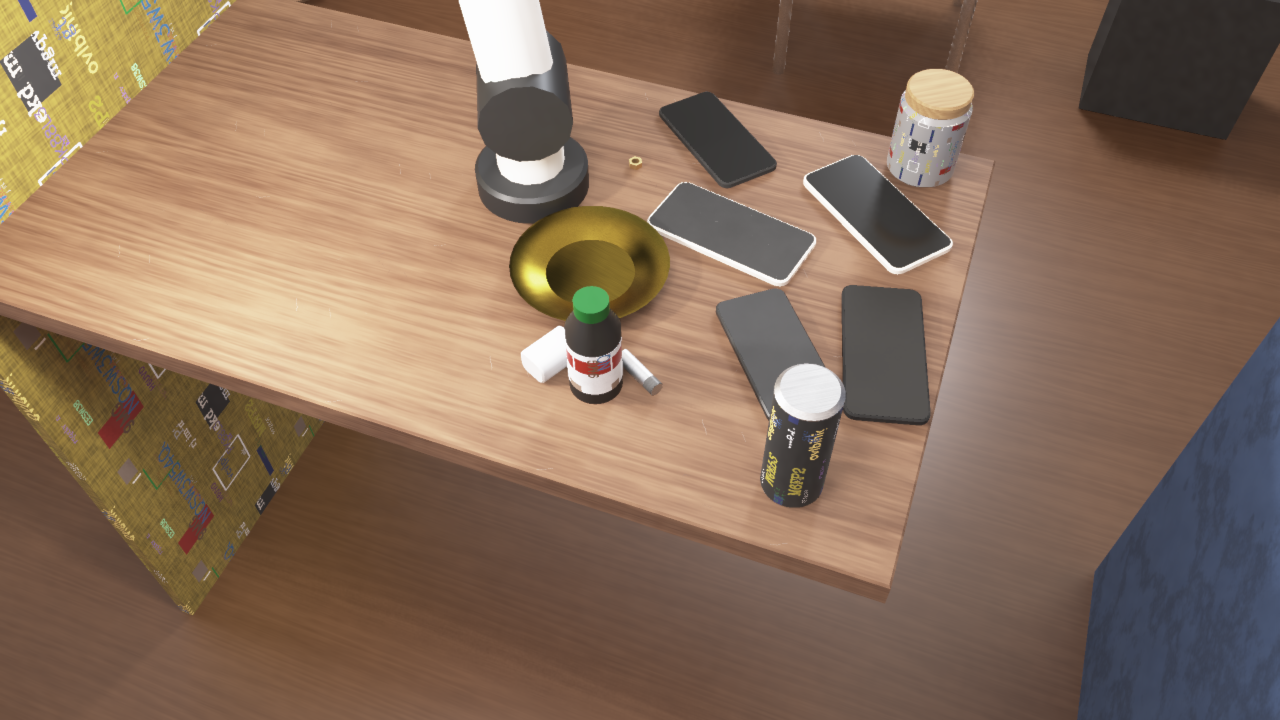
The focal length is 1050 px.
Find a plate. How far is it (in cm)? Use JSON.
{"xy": [589, 259], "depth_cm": 104.4}
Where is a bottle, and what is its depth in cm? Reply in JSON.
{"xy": [593, 347], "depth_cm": 87.8}
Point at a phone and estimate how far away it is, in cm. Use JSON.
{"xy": [884, 355], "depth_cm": 96.2}
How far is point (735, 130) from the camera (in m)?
1.16
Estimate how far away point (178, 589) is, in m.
1.56
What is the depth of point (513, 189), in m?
1.06
